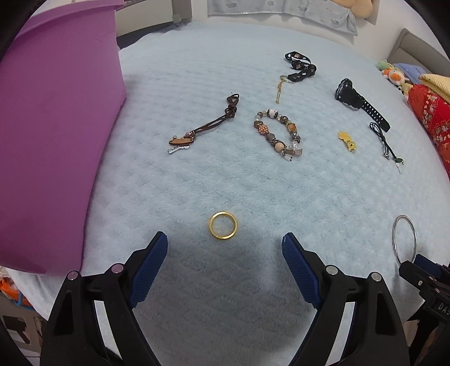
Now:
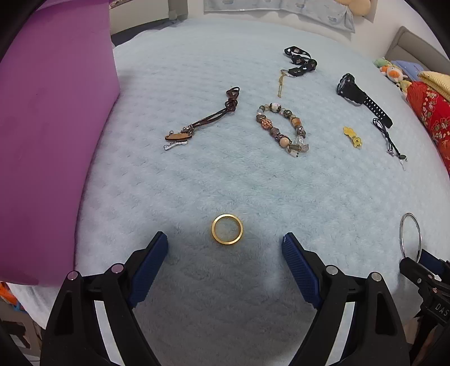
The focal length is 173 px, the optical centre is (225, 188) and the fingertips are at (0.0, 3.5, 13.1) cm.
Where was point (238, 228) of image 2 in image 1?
[233, 224]
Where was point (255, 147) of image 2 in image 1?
[252, 151]
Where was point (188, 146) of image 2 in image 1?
[190, 151]
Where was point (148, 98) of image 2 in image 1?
[153, 104]
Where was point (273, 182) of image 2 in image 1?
[267, 184]
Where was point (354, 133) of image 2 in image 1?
[349, 137]
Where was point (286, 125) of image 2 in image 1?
[281, 130]
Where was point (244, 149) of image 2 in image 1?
[241, 154]
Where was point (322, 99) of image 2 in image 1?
[320, 104]
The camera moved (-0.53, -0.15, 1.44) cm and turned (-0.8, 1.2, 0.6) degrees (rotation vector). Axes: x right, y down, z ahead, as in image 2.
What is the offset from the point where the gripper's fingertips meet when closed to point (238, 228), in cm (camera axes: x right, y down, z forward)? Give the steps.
Match in image 1: (233, 224)
Lens distortion: small
With the camera's turn undone = (233, 224) rotated by (0.8, -1.2, -0.6) degrees = (230, 221)
Shift in x = 230 − 238 = -8 px, too small to triangulate
Depth by eye ≈ 12.0 cm
Right of the camera = (x − centre x) × depth ÷ focal length = (238 − 225) × 12.0 ÷ 173 = 0.9 cm
Down from the camera = (y − centre y) × depth ÷ focal length = (228 − 188) × 12.0 ÷ 173 = 2.8 cm
From the fingertips = (right, down, depth) − fingertips = (0.9, 2.8, 12.0) − (0.0, 3.5, 13.1) = (0.9, -0.7, -1.1) cm
Between the fingers? yes
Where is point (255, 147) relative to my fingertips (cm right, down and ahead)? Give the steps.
Match in image 1: (252, 151)
Lens distortion: small
With the camera's turn undone = (252, 151) rotated by (0.8, -1.2, -0.6) degrees = (248, 148)
Shift in x = 248 − 255 = -7 px, too small to triangulate
Depth by eye ≈ 15.6 cm
Right of the camera = (x − centre x) × depth ÷ focal length = (255 − 225) × 15.6 ÷ 173 = 2.7 cm
Down from the camera = (y − centre y) × depth ÷ focal length = (147 − 188) × 15.6 ÷ 173 = -3.7 cm
From the fingertips = (right, down, depth) − fingertips = (2.7, -3.7, 15.6) − (0.0, 3.5, 13.1) = (2.7, -7.2, 2.5) cm
Between the fingers? no
